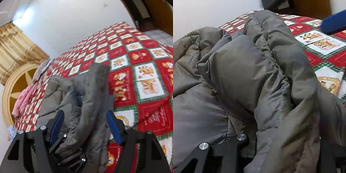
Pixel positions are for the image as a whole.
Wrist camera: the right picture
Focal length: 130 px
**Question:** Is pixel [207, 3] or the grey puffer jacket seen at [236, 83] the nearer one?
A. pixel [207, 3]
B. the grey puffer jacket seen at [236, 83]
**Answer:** B. the grey puffer jacket seen at [236, 83]

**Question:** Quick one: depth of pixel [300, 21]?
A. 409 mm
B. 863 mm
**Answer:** A. 409 mm

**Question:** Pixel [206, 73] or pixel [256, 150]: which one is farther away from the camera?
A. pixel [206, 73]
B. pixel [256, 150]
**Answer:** A. pixel [206, 73]

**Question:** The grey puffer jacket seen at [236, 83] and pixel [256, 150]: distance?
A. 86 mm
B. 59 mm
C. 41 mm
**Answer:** B. 59 mm

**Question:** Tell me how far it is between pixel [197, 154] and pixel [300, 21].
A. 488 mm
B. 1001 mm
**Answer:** A. 488 mm

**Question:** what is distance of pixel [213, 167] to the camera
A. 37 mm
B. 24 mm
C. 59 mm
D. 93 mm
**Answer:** C. 59 mm

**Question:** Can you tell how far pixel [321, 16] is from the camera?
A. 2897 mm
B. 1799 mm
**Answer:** B. 1799 mm

